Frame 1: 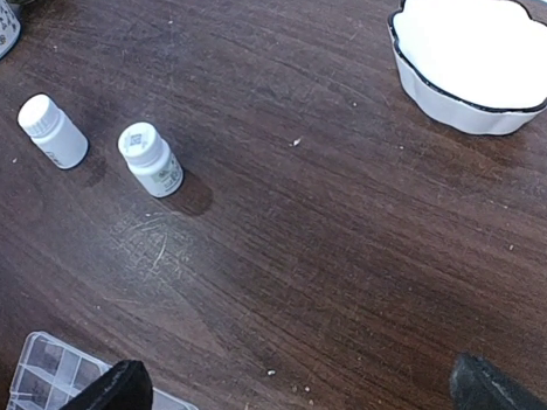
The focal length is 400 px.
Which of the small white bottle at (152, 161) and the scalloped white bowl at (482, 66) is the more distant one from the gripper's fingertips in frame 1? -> The scalloped white bowl
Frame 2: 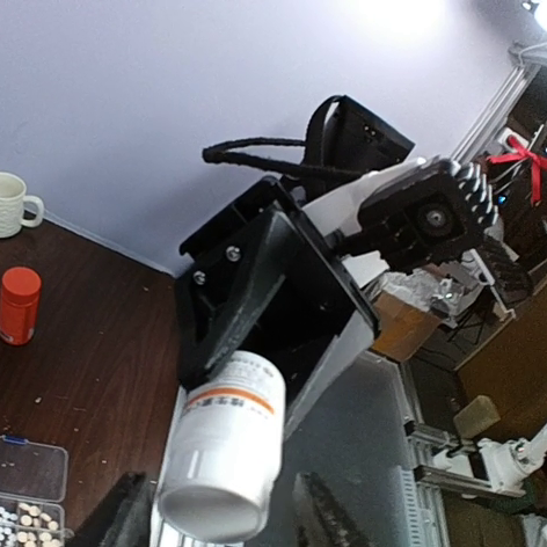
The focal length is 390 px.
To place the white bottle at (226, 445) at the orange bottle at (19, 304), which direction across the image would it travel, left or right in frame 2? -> Left
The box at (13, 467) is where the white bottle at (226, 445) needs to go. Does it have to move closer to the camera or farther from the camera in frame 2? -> Farther
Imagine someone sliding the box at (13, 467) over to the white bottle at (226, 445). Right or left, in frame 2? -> Right
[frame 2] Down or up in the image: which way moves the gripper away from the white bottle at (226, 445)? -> Down
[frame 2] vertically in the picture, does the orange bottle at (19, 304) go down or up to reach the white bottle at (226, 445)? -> Down
